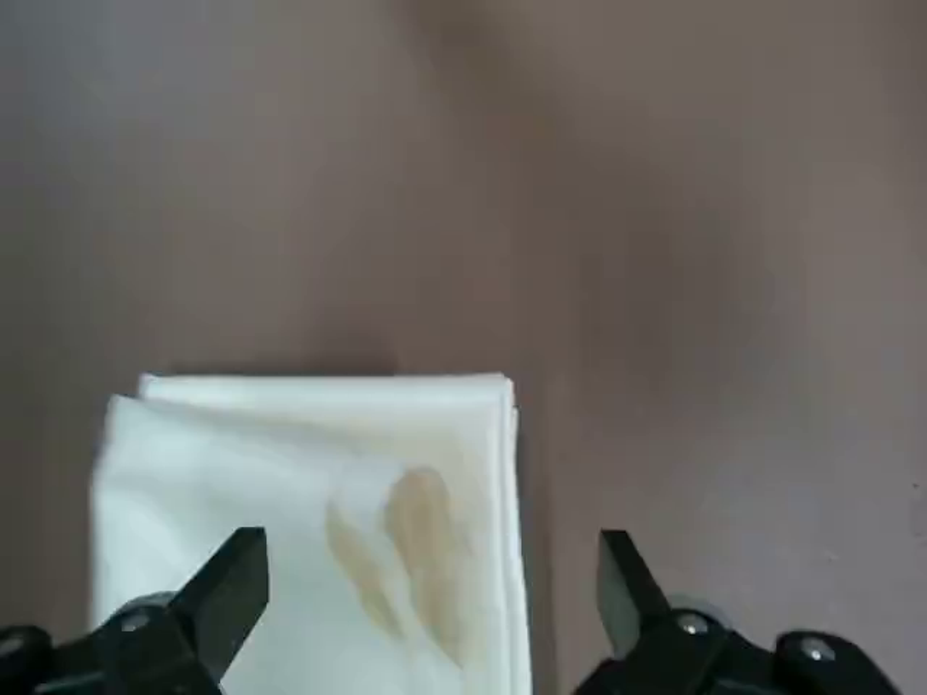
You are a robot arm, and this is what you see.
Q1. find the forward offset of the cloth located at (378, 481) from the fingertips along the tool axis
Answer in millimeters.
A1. ~121 mm

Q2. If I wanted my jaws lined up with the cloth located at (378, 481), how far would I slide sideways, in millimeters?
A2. 37 mm left

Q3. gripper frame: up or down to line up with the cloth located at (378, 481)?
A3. down

